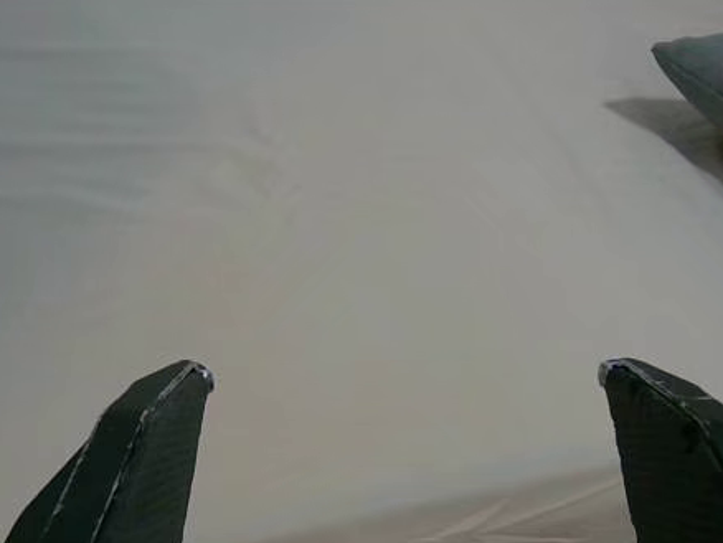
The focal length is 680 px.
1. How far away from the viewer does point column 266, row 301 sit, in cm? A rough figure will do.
47 centimetres
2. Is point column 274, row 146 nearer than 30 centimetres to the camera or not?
No
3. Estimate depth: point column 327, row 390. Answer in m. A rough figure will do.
0.42 metres
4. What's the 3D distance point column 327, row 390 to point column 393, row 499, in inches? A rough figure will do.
3 inches
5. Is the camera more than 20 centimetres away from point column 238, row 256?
Yes
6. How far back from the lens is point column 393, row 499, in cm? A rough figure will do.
38 centimetres
